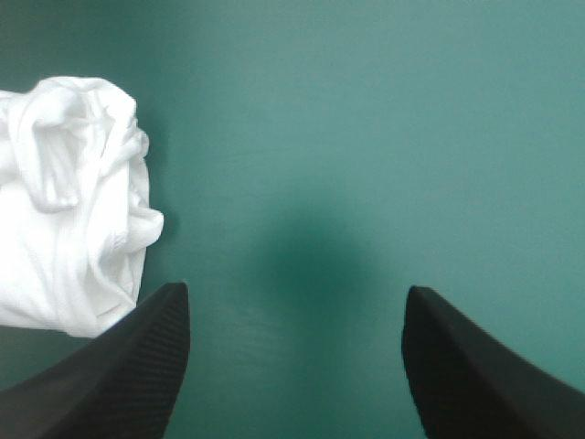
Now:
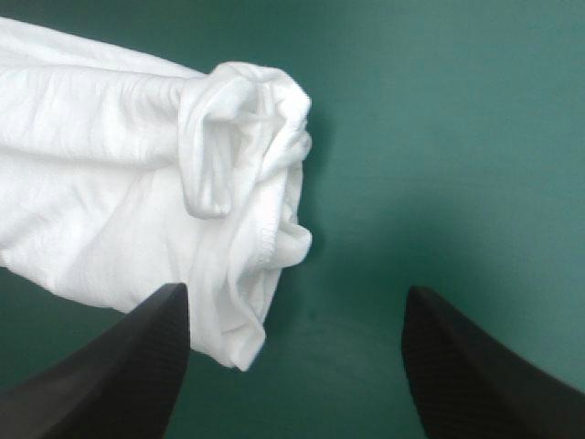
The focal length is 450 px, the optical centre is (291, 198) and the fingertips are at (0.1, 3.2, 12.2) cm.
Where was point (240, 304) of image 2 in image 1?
[109, 285]
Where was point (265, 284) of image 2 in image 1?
[132, 268]
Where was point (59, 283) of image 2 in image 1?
out of view
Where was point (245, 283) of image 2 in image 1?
[108, 265]
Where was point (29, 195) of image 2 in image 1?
out of view
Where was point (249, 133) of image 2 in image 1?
[82, 135]
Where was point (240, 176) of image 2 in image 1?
[83, 174]
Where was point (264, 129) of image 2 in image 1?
[96, 130]
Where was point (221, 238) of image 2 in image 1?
[75, 229]
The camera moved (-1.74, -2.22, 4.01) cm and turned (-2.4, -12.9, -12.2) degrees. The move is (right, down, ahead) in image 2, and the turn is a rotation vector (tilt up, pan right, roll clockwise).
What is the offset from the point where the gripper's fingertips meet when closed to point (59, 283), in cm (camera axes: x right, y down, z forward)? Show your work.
Same point in image 1: out of view, so can't triangulate
Depth by eye ≈ 23.3 cm
Right of the camera ≈ -11.8 cm
Down from the camera ≈ 4.3 cm
Offset = (right, down, depth) − fingertips = (-11.8, 4.3, 23.3) − (0.1, 3.2, 12.2) = (-11.9, 1.1, 11.1) cm
If I closed now, would that point be between the fingertips? no
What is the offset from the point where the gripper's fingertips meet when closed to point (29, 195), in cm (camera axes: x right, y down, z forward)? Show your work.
Same point in image 1: out of view, so can't triangulate
Depth by eye ≈ 24.0 cm
Right of the camera ≈ -13.8 cm
Down from the camera ≈ -0.2 cm
Offset = (right, down, depth) − fingertips = (-13.8, -0.2, 24.0) − (0.1, 3.2, 12.2) = (-13.9, -3.4, 11.8) cm
If I closed now, would that point be between the fingertips? no
